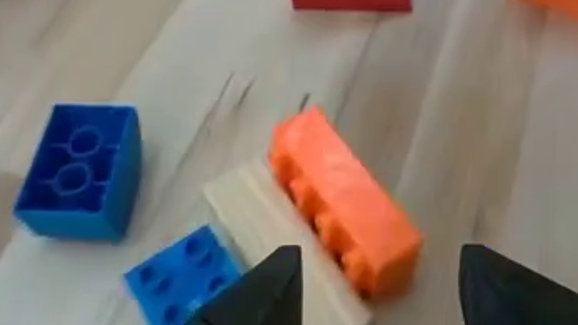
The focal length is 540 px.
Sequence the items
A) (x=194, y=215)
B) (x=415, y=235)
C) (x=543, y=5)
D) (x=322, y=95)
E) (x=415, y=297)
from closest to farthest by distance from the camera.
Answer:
(x=415, y=235)
(x=415, y=297)
(x=194, y=215)
(x=322, y=95)
(x=543, y=5)

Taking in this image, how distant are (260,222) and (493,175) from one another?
9.7cm

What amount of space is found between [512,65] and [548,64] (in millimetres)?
17

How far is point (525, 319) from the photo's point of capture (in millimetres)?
73

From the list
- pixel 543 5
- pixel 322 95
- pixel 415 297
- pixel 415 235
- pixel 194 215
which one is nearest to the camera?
pixel 415 235

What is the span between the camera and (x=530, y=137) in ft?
0.729

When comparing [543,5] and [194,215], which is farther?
[543,5]

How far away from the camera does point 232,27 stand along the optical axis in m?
0.269

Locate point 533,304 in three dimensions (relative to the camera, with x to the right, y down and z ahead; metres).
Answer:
(0.035, 0.020, 0.075)

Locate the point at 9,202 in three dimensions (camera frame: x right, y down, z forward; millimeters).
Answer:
(-111, 16, 222)

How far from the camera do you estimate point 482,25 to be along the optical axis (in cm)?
26.0

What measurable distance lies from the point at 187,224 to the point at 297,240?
0.049 metres

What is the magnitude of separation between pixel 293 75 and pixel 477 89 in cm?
8.3

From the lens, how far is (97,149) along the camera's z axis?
20.6cm

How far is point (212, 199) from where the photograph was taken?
0.653 feet

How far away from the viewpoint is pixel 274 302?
7.8 centimetres

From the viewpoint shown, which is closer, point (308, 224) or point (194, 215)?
point (308, 224)

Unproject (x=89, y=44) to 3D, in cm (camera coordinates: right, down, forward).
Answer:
(-9.5, -5.7, 26.8)

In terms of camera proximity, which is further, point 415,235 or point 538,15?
point 538,15

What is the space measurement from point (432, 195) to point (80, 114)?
141 millimetres

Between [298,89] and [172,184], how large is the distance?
7.0 cm

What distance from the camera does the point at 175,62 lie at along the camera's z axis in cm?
25.8

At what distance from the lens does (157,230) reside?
0.692 feet
